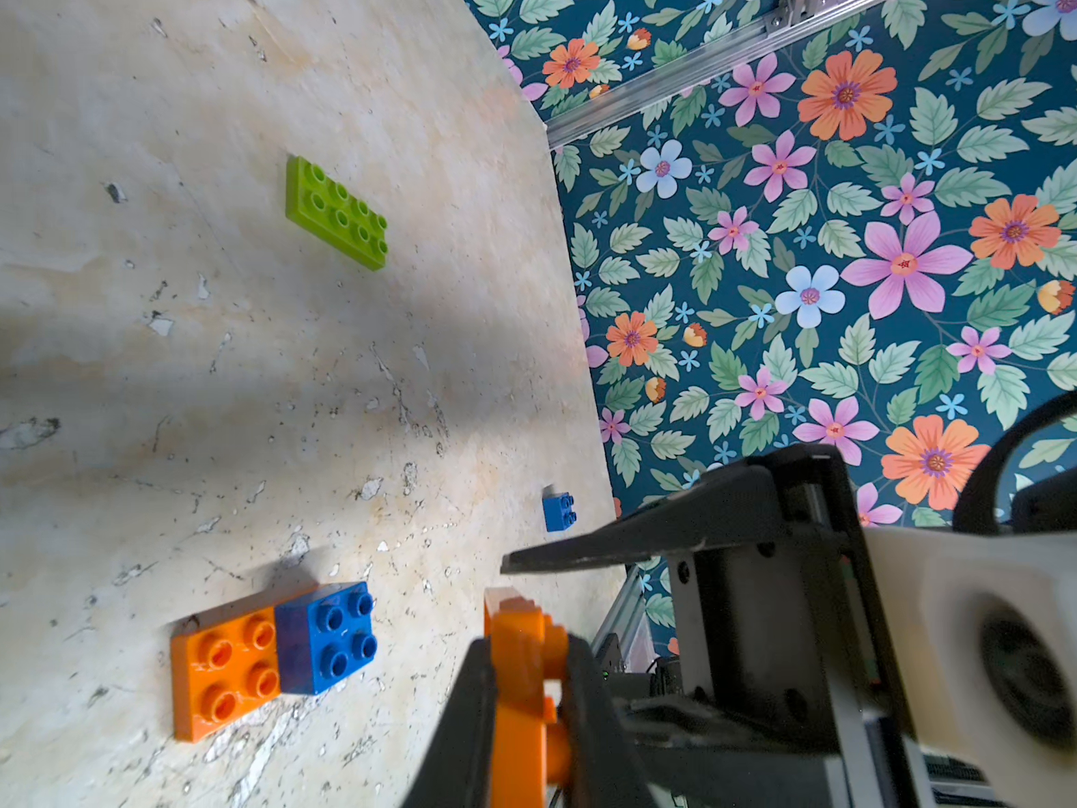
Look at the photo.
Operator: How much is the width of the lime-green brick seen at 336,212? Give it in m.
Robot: It measures about 0.03 metres.
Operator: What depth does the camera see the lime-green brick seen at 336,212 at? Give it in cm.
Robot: The lime-green brick seen at 336,212 sits about 25 centimetres away.
